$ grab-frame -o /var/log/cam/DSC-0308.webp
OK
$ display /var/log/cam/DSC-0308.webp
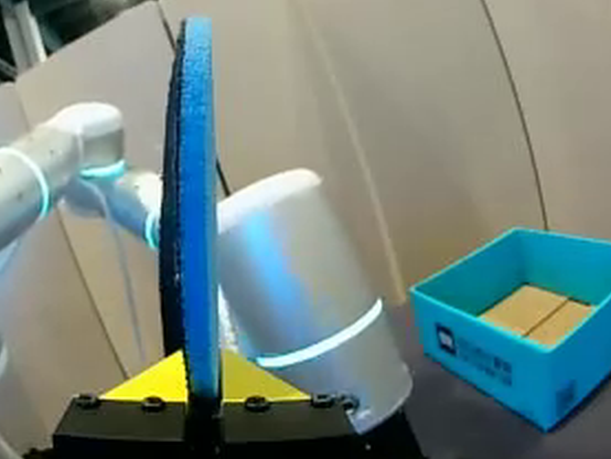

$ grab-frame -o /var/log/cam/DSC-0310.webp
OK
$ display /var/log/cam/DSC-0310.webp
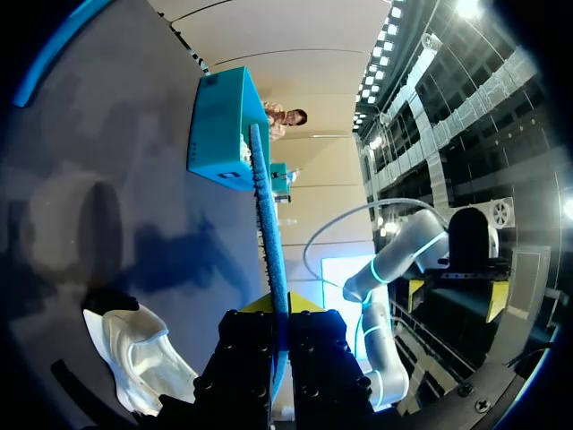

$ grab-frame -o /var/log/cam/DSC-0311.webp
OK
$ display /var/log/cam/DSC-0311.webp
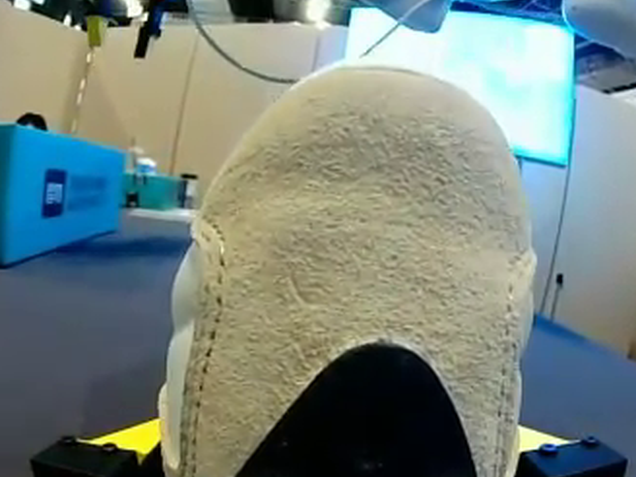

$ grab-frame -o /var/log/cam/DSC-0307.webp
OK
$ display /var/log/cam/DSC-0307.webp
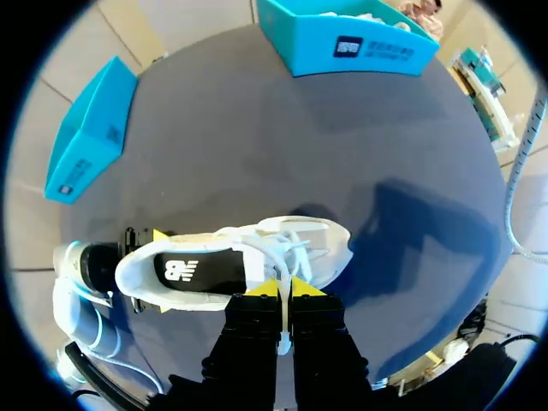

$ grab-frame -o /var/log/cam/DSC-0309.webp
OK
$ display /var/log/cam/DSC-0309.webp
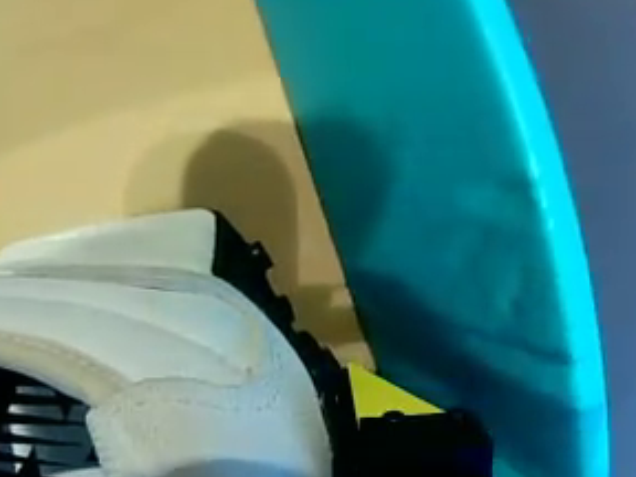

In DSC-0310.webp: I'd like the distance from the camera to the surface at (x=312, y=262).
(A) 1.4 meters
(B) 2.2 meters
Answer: (B) 2.2 meters
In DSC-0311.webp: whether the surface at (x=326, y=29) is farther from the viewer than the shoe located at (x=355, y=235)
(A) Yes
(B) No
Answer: (A) Yes
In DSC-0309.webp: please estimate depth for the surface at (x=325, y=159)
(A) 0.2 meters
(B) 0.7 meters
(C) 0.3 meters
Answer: (A) 0.2 meters
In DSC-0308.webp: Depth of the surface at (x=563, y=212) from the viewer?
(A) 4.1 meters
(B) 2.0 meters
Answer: (B) 2.0 meters
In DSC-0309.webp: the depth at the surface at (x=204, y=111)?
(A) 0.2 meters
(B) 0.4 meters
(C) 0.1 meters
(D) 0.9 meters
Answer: (A) 0.2 meters
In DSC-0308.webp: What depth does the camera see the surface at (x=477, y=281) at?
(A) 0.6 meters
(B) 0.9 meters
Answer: (B) 0.9 meters
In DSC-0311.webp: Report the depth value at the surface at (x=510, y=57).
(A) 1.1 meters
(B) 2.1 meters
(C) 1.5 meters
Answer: (C) 1.5 meters
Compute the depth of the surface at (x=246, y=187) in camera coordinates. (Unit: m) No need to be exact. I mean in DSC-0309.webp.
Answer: 0.2 meters
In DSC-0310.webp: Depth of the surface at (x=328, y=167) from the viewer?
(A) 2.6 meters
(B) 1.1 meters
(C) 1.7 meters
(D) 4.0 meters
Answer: (A) 2.6 meters
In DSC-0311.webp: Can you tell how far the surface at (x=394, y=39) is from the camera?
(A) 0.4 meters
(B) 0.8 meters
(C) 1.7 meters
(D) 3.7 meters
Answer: (C) 1.7 meters
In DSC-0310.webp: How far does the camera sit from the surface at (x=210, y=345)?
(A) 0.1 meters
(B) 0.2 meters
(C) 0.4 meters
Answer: (C) 0.4 meters
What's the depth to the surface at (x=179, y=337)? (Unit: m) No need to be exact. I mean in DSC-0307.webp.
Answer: 0.2 meters
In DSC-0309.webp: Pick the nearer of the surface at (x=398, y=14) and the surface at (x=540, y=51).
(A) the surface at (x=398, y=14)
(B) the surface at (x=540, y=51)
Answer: (A) the surface at (x=398, y=14)
